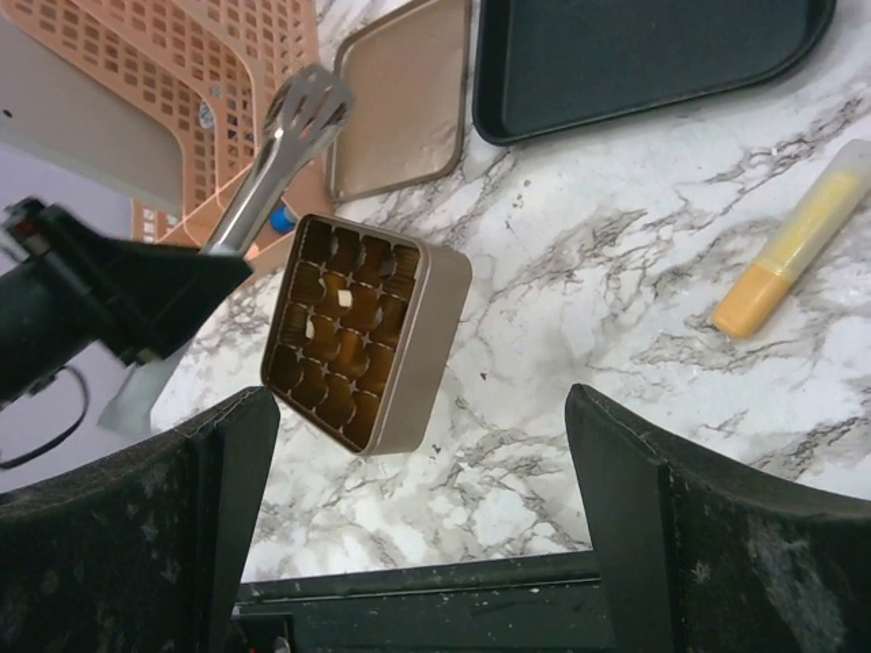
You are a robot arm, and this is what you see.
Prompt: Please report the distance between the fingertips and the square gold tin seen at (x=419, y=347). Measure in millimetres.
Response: 279 millimetres

